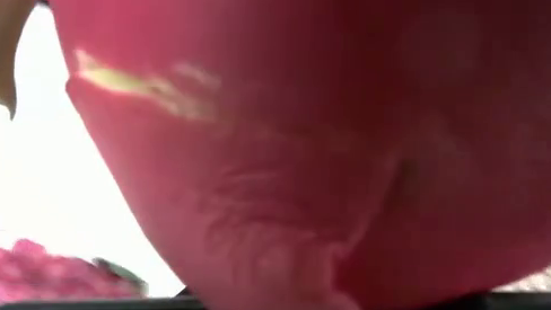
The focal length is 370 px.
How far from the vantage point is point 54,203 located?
351 millimetres

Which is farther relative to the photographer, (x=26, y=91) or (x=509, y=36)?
(x=26, y=91)

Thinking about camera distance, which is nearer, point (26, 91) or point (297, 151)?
point (297, 151)

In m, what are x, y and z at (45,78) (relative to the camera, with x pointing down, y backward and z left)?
(-0.093, -0.443, 0.280)

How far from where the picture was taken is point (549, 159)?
0.190ft

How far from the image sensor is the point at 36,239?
324 millimetres

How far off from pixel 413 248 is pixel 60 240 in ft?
1.174

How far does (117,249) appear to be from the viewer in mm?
348

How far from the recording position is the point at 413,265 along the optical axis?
0.184 feet

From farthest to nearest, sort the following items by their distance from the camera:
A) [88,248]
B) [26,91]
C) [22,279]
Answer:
[26,91] > [88,248] > [22,279]

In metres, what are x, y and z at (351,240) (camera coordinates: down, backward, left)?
(0.013, -0.056, -0.012)

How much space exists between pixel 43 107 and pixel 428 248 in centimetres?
46.5

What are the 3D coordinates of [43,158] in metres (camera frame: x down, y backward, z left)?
(0.004, -0.376, 0.240)

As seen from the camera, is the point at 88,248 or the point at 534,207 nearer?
the point at 534,207

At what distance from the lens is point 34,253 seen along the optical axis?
0.274 m

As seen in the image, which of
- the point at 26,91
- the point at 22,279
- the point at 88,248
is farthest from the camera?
the point at 26,91

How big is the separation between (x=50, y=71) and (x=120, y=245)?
0.252 meters

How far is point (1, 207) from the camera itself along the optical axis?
1.080 ft

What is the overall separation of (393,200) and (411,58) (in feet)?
0.072

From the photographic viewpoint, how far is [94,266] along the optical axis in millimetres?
292

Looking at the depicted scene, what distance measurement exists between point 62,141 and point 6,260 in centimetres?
16.2

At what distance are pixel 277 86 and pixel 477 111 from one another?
1.24 inches

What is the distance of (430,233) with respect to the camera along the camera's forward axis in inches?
2.23
